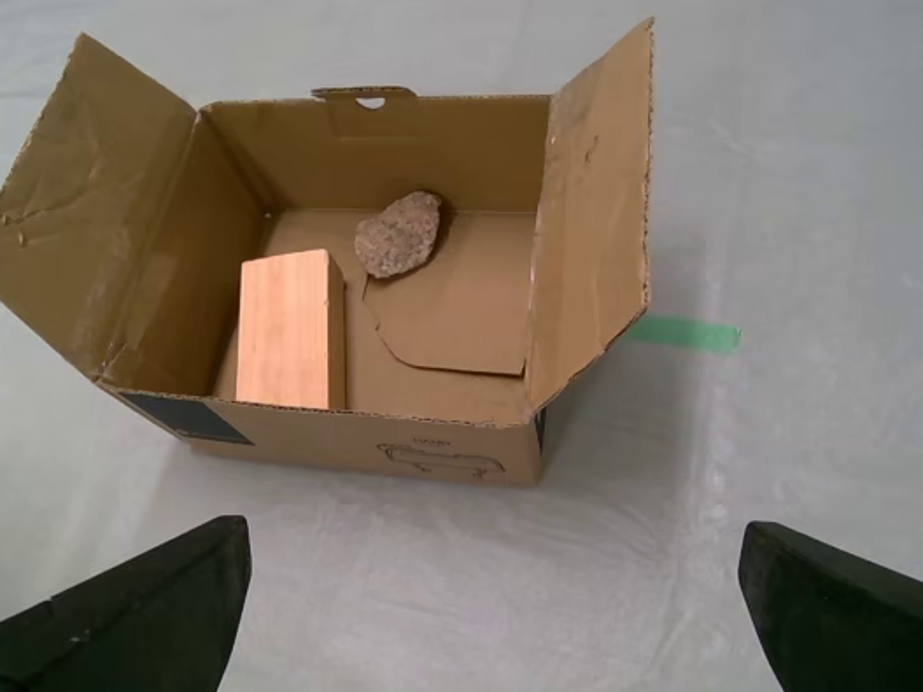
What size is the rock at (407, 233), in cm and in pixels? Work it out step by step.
True size ≈ 6.0 cm
Edge pixels: (361, 261), (439, 215)
Apparent size = √((439 − 361)² + (261 − 215)²) = 91 px
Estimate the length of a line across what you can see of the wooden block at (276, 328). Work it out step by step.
True size ≈ 6.4 cm
Edge pixels: (239, 328), (344, 328)
Apparent size = 344 − 239 = 105 px
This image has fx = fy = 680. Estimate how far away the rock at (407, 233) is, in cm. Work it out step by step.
Distance from the camera = focal length × true size / apparent size = 680 × 6.0 / 91 = 44.8 cm
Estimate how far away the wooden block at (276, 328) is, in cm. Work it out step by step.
Distance from the camera = focal length × true size / apparent size = 680 × 6.4 / 105 = 41.4 cm
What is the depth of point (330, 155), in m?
0.441
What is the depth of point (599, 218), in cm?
28.4
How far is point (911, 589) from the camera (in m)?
0.081
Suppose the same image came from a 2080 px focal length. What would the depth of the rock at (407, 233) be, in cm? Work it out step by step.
Distance from the camera = focal length × true size / apparent size = 2080 × 6.0 / 91 = 137.1 cm
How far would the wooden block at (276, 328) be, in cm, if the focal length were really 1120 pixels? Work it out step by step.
Distance from the camera = focal length × true size / apparent size = 1120 × 6.4 / 105 = 68.3 cm
